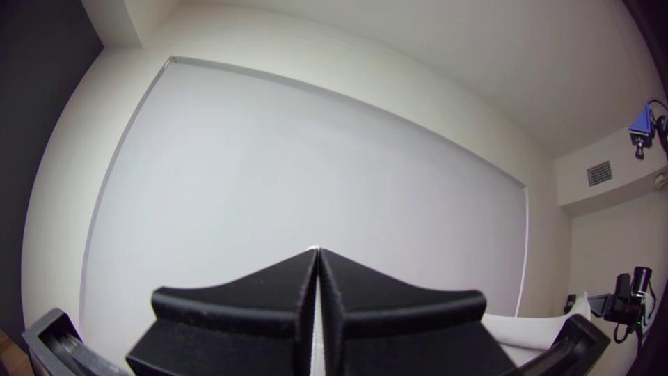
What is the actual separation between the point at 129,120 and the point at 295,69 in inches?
26.40

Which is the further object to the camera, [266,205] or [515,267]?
[515,267]

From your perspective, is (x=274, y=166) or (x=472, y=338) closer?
(x=472, y=338)

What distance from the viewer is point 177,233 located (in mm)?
627

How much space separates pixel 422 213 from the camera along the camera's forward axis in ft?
2.487

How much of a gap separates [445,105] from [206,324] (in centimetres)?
109.9

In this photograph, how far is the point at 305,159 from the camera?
0.744 meters

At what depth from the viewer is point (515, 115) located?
926mm

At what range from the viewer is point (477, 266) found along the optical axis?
0.749 meters

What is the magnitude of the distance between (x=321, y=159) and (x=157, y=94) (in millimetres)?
687

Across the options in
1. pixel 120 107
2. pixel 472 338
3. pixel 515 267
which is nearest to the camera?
pixel 472 338

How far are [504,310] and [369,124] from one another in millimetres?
1005

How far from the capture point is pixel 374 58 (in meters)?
0.885

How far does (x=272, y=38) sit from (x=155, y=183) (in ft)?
2.364

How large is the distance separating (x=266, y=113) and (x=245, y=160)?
0.594 ft

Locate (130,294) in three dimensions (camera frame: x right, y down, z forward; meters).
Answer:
(-0.604, 0.335, 0.537)

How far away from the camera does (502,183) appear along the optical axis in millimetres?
869

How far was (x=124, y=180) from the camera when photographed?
2.055 feet

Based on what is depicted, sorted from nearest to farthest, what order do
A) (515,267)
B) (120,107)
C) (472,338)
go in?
(472,338) < (120,107) < (515,267)

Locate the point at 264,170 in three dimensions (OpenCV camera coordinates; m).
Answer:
(-0.164, -0.062, 0.718)

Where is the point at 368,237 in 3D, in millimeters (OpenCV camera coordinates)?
(150, 141, 712)

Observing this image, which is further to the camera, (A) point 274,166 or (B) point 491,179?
(B) point 491,179

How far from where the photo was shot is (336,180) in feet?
2.430
